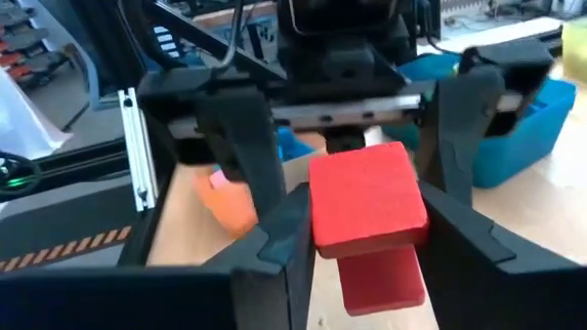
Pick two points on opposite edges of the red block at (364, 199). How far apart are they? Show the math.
Actual span ≈ 2.9 cm
Opposite edges: (355, 150), (375, 251)
Span in the image = √((375 - 355)² + (251 - 150)²) = 103 px
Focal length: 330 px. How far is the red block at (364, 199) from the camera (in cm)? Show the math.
Distance from the camera = focal length · actual span / span in the image = 330 · 2.9 / 103 = 9.3 cm
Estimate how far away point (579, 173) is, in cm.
30.8
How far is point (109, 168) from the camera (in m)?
0.452
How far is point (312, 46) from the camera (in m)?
0.154
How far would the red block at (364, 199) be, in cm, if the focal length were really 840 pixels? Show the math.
Distance from the camera = focal length · actual span / span in the image = 840 · 2.9 / 103 = 23.7 cm
